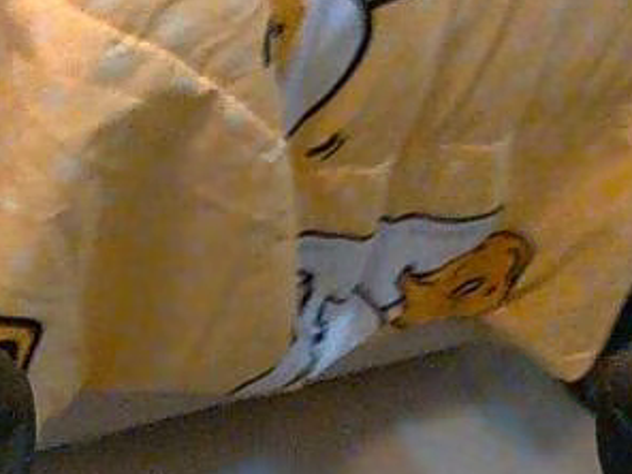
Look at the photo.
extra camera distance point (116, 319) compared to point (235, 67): 97 millimeters
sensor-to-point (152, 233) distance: 405 millimeters
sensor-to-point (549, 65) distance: 537 millimeters
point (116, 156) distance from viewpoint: 351 millimeters
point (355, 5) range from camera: 438 millimeters
